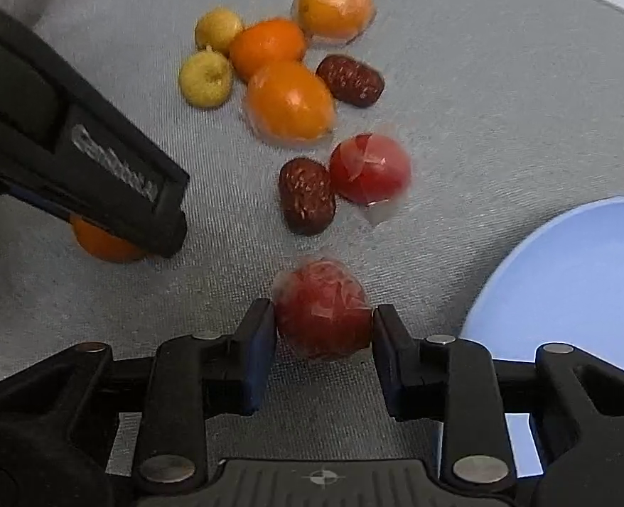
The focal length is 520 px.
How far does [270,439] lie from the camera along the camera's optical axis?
174 mm

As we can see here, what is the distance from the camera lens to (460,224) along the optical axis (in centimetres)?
21.9

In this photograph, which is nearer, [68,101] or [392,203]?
[68,101]

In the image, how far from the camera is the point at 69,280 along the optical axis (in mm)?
201

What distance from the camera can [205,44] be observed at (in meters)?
0.254

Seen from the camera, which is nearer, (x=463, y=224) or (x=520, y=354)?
(x=520, y=354)

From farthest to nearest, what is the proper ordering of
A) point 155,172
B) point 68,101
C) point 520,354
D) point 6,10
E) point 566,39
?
point 566,39 → point 6,10 → point 520,354 → point 155,172 → point 68,101

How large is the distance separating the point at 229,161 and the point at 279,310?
10.5 cm

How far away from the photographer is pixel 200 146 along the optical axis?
236mm

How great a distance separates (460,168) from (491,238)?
3.8 cm

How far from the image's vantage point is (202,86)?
9.23 inches

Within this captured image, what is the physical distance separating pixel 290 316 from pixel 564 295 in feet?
0.376

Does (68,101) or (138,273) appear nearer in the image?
(68,101)

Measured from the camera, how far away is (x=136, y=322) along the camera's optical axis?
0.638ft

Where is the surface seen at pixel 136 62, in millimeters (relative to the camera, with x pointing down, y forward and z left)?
(-101, 265, 96)

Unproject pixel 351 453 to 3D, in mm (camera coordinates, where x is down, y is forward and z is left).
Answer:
(68, 172, -13)

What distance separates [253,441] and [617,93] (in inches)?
10.34

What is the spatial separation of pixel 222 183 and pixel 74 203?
12.9cm

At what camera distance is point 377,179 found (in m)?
0.203

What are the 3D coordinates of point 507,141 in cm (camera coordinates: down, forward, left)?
(-5.2, 24.1, -9.4)

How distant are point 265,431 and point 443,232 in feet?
0.351

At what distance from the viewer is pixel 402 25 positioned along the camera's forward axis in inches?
11.16

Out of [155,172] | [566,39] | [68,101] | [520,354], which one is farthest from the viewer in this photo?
[566,39]
